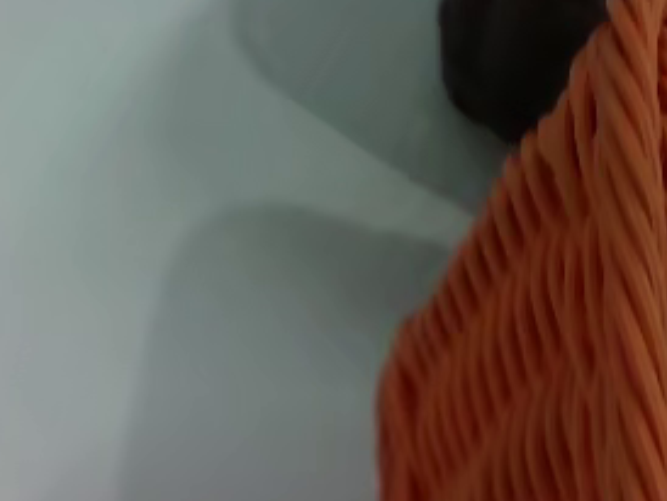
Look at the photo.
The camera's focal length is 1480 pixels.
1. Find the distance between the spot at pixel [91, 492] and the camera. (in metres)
about 0.340 m
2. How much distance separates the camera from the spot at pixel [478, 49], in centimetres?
about 39.8 cm
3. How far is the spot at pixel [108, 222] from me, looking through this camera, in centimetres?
about 38.0 cm
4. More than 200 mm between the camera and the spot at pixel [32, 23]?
yes
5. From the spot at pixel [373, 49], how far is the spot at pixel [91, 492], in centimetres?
about 16.5 cm
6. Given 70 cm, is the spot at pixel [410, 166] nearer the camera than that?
yes
